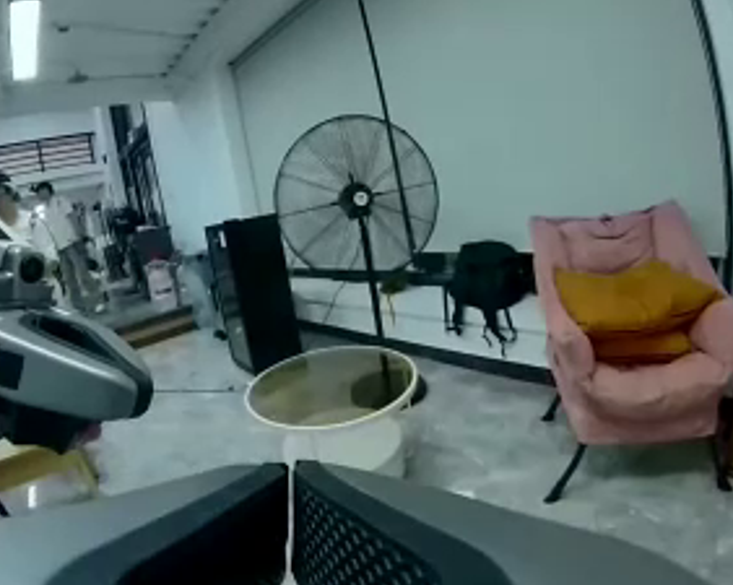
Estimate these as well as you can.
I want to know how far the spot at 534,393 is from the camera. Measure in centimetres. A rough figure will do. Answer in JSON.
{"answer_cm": 188}
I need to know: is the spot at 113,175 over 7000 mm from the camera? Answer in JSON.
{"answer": false}
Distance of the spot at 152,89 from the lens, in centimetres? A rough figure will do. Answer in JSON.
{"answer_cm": 359}
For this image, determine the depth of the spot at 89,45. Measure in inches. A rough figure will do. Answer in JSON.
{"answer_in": 98}
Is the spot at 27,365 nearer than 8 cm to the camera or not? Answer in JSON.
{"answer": false}
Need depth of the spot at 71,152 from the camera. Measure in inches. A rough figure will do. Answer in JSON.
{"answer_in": 211}
